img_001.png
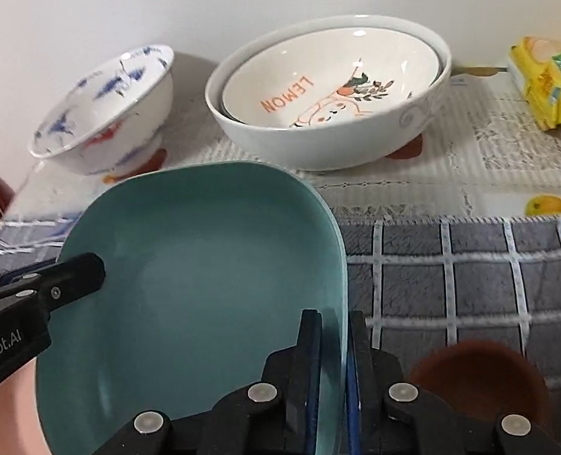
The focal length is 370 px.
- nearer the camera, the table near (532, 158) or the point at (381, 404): point at (381, 404)
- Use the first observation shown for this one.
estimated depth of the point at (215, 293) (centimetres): 14.7
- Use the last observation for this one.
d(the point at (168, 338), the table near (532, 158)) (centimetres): 28.0
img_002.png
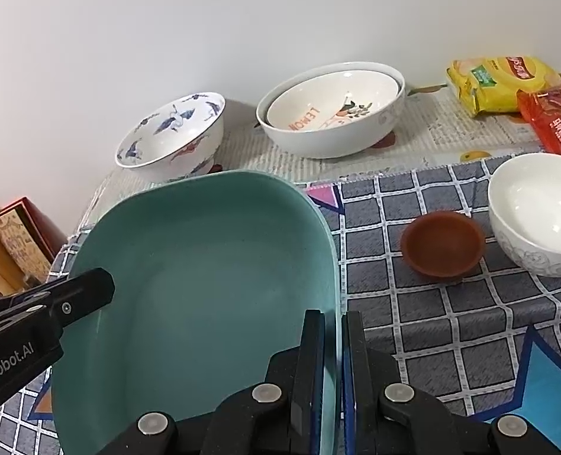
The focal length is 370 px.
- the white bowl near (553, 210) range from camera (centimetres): 26.5
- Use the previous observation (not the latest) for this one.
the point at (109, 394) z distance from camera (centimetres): 14.3
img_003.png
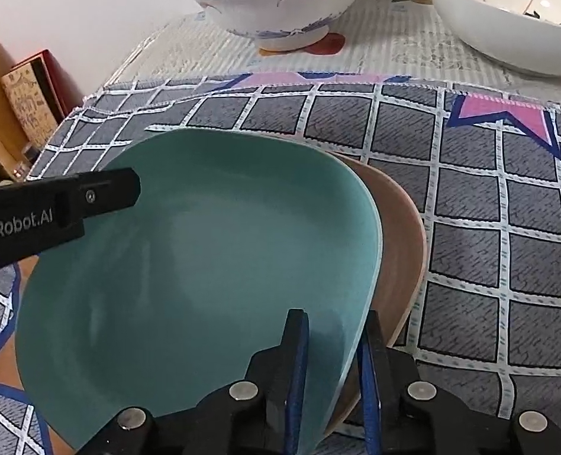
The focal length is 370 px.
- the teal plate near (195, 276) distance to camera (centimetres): 15.5
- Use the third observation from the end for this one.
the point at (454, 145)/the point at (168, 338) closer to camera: point at (168, 338)
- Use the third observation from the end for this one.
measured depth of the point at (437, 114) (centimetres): 29.1
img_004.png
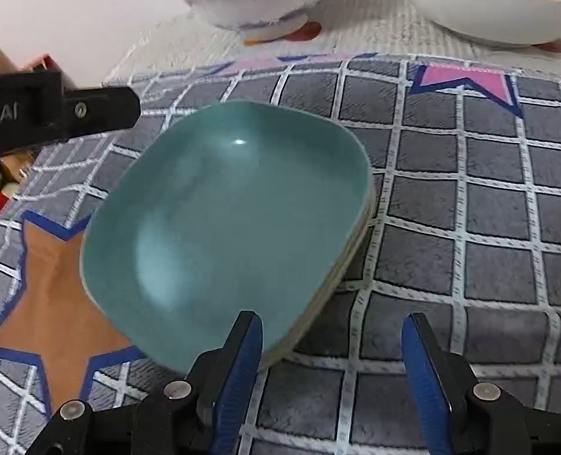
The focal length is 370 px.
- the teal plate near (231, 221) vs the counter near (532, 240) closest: counter
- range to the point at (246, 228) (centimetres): 19.6
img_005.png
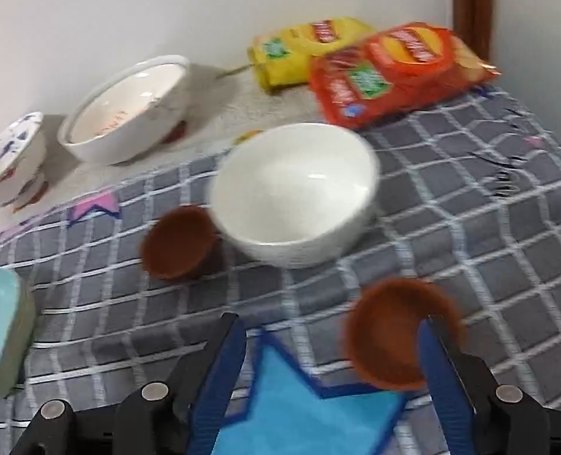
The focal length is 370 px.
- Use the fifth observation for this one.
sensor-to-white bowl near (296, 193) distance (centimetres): 29.7
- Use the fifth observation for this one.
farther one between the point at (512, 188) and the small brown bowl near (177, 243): small brown bowl near (177, 243)
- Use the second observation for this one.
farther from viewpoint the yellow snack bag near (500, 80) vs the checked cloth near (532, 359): yellow snack bag
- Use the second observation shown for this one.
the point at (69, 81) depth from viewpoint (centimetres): 54.3
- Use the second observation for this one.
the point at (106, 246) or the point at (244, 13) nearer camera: point at (106, 246)
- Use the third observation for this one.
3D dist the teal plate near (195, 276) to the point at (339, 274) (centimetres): 6.4
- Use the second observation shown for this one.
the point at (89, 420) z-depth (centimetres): 13.7
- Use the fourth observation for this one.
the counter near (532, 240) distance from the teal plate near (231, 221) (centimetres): 16.3
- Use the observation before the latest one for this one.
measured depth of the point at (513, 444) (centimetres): 5.0
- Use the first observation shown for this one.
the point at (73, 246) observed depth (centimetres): 15.8
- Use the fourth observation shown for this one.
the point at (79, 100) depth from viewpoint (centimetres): 11.0
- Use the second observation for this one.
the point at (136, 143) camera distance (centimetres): 53.9
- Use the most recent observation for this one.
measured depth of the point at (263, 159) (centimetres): 29.7
